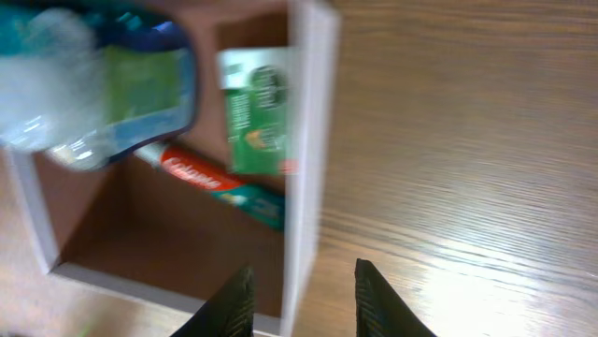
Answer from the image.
if the hand moves 5.9 cm straight ahead, does it still fall short of the toothpaste tube seen at x=246, y=196
=> yes
if the hand moves 6 cm straight ahead, does it still fall short of the green packet seen at x=254, y=68
=> yes
Q: lateral offset of the green packet seen at x=254, y=68 from the end effector's fingertips. [cm] Count left as positive.
=> 2.8
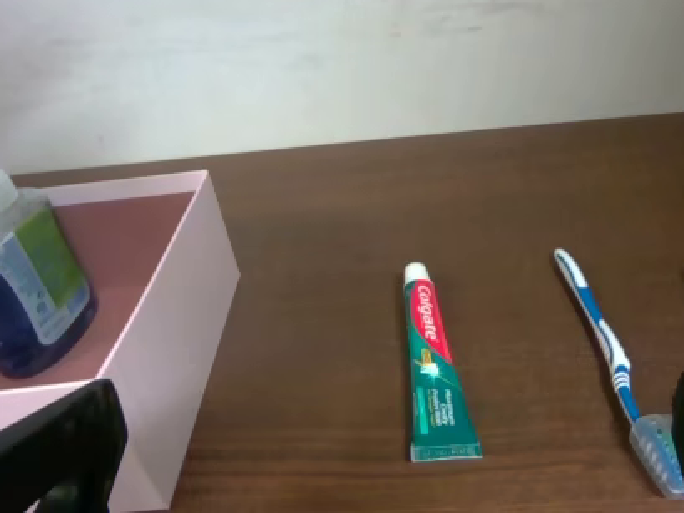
if the hand moves 5.6 cm straight ahead, does it still fall short of the toothpaste tube
=> yes
Q: lateral offset of the toothbrush seen at x=661, y=443 from the end effector's fingertips. [cm] Positive means left.
=> -4.5
